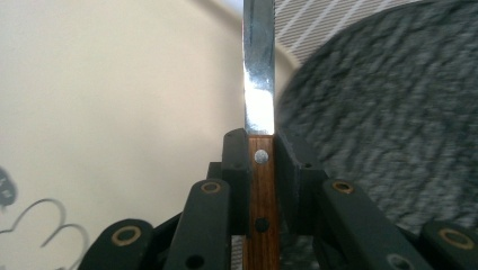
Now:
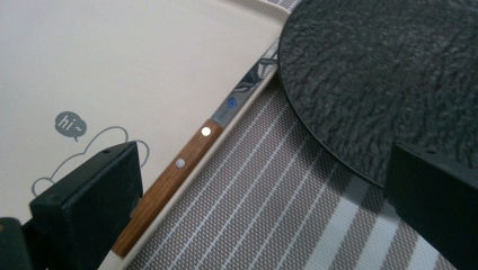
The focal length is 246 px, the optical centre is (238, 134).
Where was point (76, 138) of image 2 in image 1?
[4, 207]
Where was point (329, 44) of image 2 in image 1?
[339, 131]
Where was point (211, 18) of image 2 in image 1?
[187, 42]
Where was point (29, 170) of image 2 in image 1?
out of view
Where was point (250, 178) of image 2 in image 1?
out of view
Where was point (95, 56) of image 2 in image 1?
[31, 83]
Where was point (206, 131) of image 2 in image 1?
hidden
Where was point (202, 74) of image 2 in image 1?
[163, 137]
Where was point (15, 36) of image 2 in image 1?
out of view
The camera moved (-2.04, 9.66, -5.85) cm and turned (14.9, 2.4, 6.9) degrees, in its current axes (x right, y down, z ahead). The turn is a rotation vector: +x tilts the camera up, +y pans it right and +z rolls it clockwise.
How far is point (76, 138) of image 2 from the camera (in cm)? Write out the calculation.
Match in image 1: (4, 207)
Lens distortion: small
Without the rotation = (4, 207) rotated by (-14.9, -2.4, -6.9) degrees = (-36, 326)
Parallax in y = 326 - 138 = 188 px
Pixels from centre = 326 - 134 = 192 px
Depth = (focal length * move down - pixels from centre * move ahead) / parallax = (246 * 9.66 - 192 * (-5.85)) / 188 = (2376.36 - (-1123.2)) / 188 = 3499.56 / 188 = 18.6 cm
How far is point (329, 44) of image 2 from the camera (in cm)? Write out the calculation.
Match in image 1: (339, 131)
Lens distortion: small
Without the rotation = (339, 131) rotated by (-14.9, -2.4, -6.9) degrees = (332, 184)
Parallax in y = 184 - 44 = 140 px
Pixels from centre = 184 - 134 = 50 px
Depth = (focal length * move down - pixels from centre * move ahead) / parallax = (246 * 9.66 - 50 * (-5.85)) / 140 = (2376.36 - (-292.5)) / 140 = 2668.86 / 140 = 19.1 cm
